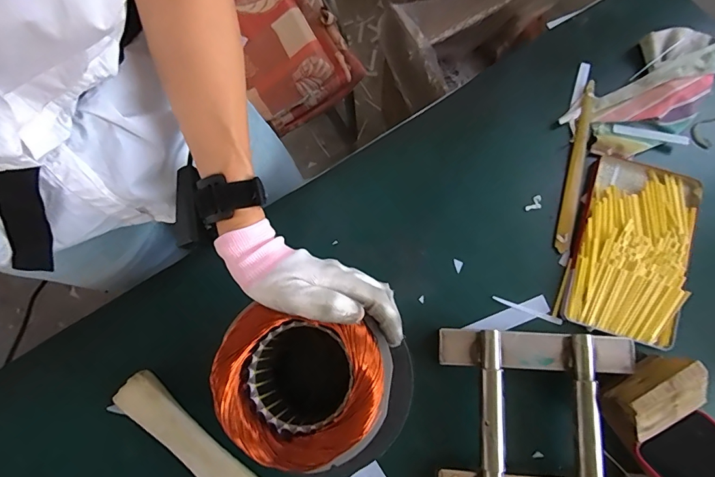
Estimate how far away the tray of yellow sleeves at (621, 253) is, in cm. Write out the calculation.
Edge pixels: (655, 167), (611, 335)
Physical size ~ 19.5 cm
Size in pixels = sqrt((655 - 611)**2 + (335 - 167)**2) = 174 px
Focal length ~ 410 px
Depth = focal length * physical size / size in pixels = 410 * 19.5 / 174 = 45.9 cm
